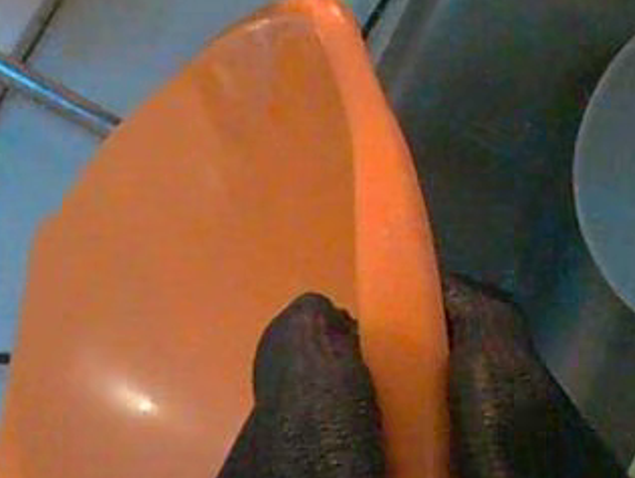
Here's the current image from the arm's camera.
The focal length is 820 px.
By my estimate, the surface at column 103, row 378 is 23.0 cm from the camera.
The camera depth at the surface at column 386, row 424 is 7.4 cm.
Seen from the camera, of the surface at column 119, row 311 and the surface at column 39, row 117 the further one is the surface at column 39, row 117.
